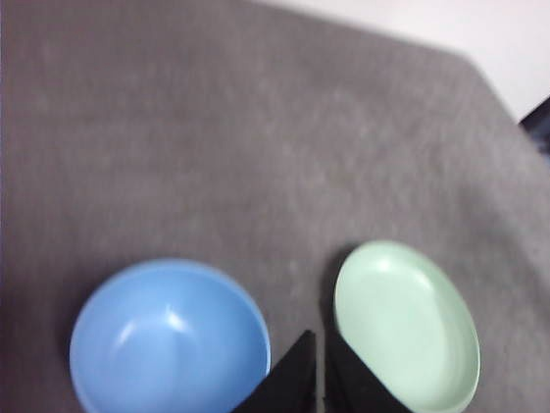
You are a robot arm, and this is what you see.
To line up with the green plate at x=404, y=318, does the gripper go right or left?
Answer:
Right.
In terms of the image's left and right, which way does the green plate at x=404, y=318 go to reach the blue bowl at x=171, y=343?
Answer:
Left.
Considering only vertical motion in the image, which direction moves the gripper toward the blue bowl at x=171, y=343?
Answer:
Down.
